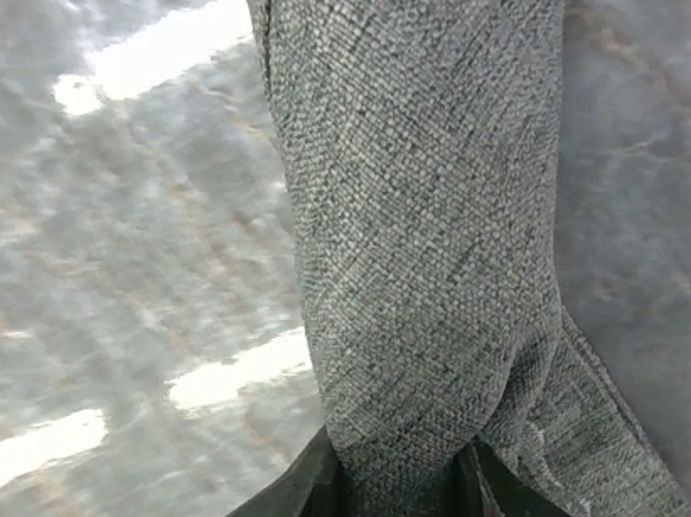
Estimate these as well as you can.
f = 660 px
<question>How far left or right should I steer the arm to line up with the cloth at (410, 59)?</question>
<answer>0.2 centimetres to the right</answer>
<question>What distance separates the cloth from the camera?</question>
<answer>9.6 centimetres</answer>
